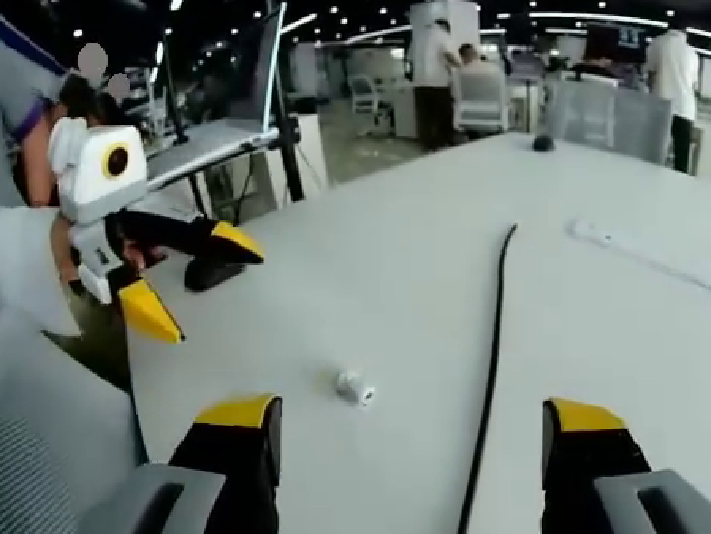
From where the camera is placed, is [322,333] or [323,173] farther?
[323,173]

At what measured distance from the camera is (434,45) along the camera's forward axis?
279.2 centimetres

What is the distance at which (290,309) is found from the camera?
1.240ft

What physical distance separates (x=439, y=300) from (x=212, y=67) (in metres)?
5.521

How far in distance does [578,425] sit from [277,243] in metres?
0.489

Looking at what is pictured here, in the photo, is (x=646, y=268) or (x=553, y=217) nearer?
(x=646, y=268)

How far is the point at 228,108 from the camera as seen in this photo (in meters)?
0.755

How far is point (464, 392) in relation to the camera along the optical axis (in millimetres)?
250

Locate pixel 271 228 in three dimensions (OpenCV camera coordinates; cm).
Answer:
(-14.6, -6.4, 57.0)

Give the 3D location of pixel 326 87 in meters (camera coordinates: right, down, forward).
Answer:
(-0.548, -2.968, 5.067)

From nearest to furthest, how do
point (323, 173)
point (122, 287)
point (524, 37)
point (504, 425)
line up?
point (122, 287) → point (504, 425) → point (323, 173) → point (524, 37)

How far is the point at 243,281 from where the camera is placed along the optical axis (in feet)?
1.450

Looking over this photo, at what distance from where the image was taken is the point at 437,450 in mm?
212

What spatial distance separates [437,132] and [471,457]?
3584 millimetres

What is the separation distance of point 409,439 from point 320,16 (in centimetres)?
600.1

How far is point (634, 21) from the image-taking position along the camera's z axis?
9.356 ft

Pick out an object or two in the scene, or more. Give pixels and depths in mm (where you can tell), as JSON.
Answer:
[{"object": "cable", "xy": [493, 355]}, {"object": "gland", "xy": [352, 387], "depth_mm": 260}]

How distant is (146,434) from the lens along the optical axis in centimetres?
24.2
